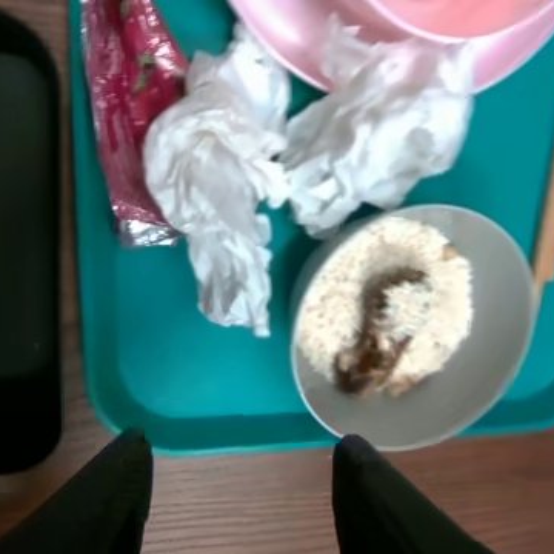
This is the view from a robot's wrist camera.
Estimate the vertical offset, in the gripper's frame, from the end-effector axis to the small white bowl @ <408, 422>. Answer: Down: 10.6 cm
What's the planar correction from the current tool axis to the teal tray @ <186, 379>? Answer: Left: 3.0 cm; down: 9.1 cm
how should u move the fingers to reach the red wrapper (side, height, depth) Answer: Left: 4.1 cm; up: 6.3 cm; forward: 13.8 cm
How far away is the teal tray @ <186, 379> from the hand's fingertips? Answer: Around 17.1 cm
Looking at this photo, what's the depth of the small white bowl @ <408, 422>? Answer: Around 25.5 cm
